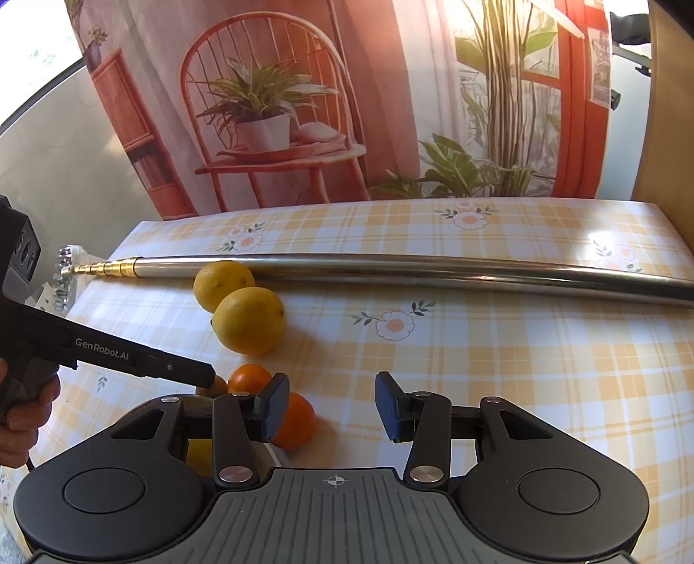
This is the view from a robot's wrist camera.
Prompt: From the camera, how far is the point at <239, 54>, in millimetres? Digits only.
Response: 502

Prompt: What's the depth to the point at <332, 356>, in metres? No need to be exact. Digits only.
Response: 0.26

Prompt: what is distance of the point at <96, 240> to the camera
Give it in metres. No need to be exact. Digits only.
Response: 1.06

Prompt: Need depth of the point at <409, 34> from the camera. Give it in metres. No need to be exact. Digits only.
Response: 0.40

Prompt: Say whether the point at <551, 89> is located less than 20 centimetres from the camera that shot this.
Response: no

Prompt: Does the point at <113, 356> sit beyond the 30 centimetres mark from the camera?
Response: no

